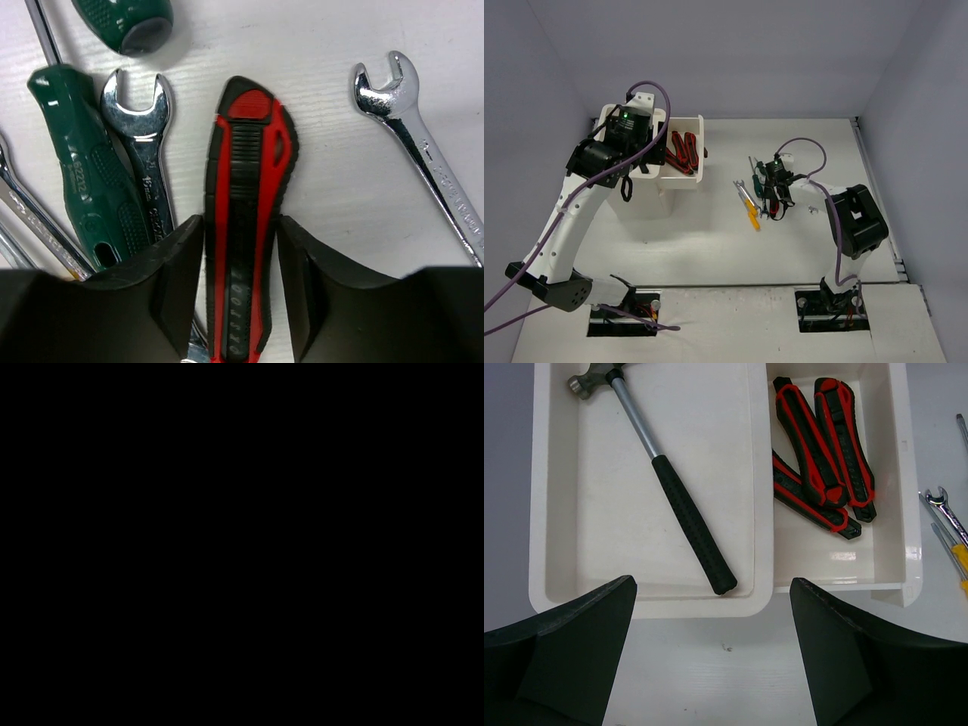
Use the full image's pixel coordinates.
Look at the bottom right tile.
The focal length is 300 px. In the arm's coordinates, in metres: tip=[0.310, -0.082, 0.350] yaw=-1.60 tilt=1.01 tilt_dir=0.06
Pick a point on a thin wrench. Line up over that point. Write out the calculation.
Thin wrench: at (942, 507)
Where the gripper would land: (731, 583)
Offset right in the picture: about 0.288 m
Offset up in the picture: about 0.112 m
Picture right, in the arm's axes = (cos(yaw), sin(yaw)) = (cos(-1.60), sin(-1.60)) = (-0.029, -1.000)
Picture up, in the arm's axes = (-sin(yaw), cos(yaw)) = (1.000, -0.029)
Move = offset right * picture right + offset up * picture up = 0.288 * (-0.029, -1.000) + 0.112 * (1.000, -0.029) = (0.104, -0.291) m
New position = tip + move = (0.310, -0.082) + (0.104, -0.291) = (0.414, -0.373) m
Distance to move = sqrt(0.104^2 + (-0.291)^2) = 0.309 m
Lined up already (within 0.02 m)? 0.309 >= 0.02, so no
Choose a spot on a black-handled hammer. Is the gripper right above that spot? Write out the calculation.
Black-handled hammer: at (681, 507)
Where the gripper would land: (731, 583)
Offset right in the picture: about -0.041 m
Offset up in the picture: about 0.061 m
Picture right, in the arm's axes = (cos(yaw), sin(yaw)) = (cos(-1.60), sin(-1.60)) = (-0.029, -1.000)
Picture up, in the arm's axes = (-sin(yaw), cos(yaw)) = (1.000, -0.029)
Move = offset right * picture right + offset up * picture up = -0.041 * (-0.029, -1.000) + 0.061 * (1.000, -0.029) = (0.062, 0.039) m
New position = tip + move = (0.310, -0.082) + (0.062, 0.039) = (0.372, -0.043) m
Distance to move = sqrt(0.062^2 + 0.039^2) = 0.073 m
Lined up (within 0.02 m)? 0.073 >= 0.02, so no
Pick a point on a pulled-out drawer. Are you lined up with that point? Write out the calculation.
Pulled-out drawer: at (907, 514)
Where the gripper would land: (731, 583)
Offset right in the picture: about 0.144 m
Offset up in the picture: about 0.057 m
Picture right, in the arm's axes = (cos(yaw), sin(yaw)) = (cos(-1.60), sin(-1.60)) = (-0.029, -1.000)
Picture up, in the arm's axes = (-sin(yaw), cos(yaw)) = (1.000, -0.029)
Move = offset right * picture right + offset up * picture up = 0.144 * (-0.029, -1.000) + 0.057 * (1.000, -0.029) = (0.053, -0.146) m
New position = tip + move = (0.310, -0.082) + (0.053, -0.146) = (0.363, -0.228) m
Distance to move = sqrt(0.053^2 + (-0.146)^2) = 0.155 m
Lined up (within 0.02 m)? 0.155 >= 0.02, so no
